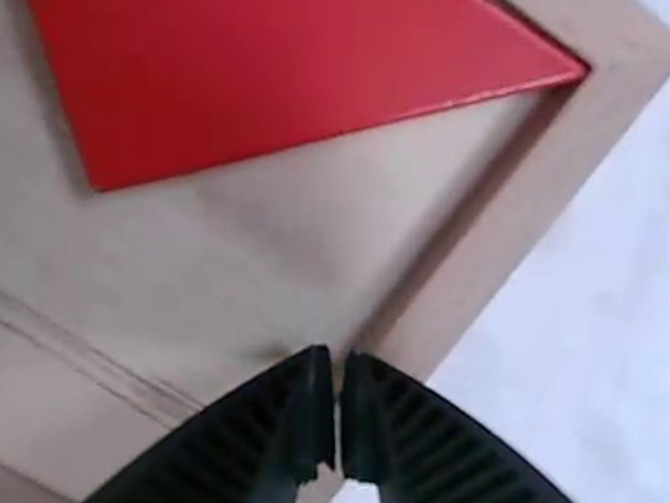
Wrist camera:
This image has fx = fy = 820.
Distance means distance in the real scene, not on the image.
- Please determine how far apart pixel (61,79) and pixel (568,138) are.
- 0.075 meters
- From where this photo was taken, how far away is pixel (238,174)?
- 0.131 meters
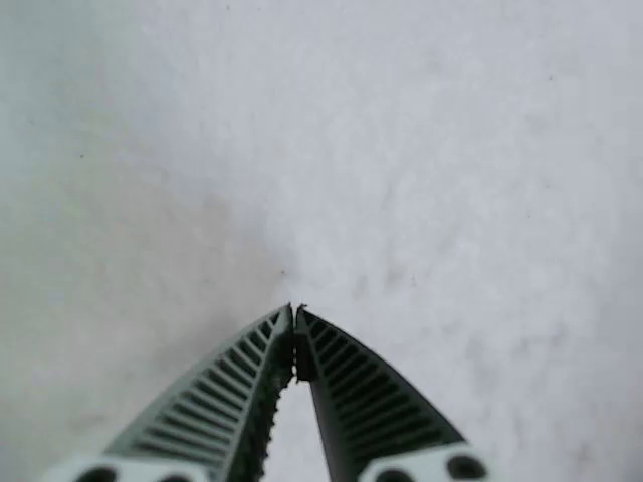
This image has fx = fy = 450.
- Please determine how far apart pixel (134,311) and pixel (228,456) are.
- 0.074 meters
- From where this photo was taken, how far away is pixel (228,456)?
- 0.080 meters
